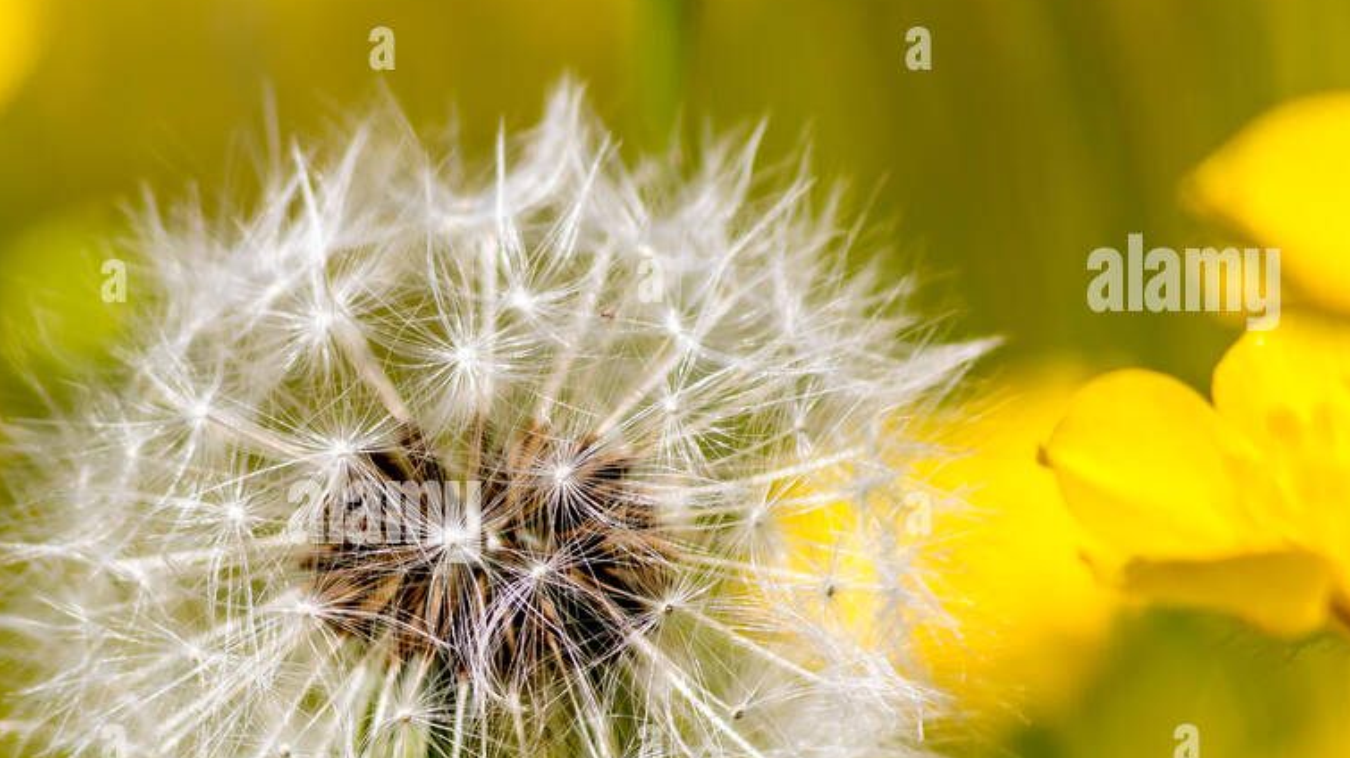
Q1. Can you estimate how long the brown seed core is?
A1. ~1.4 centimetres

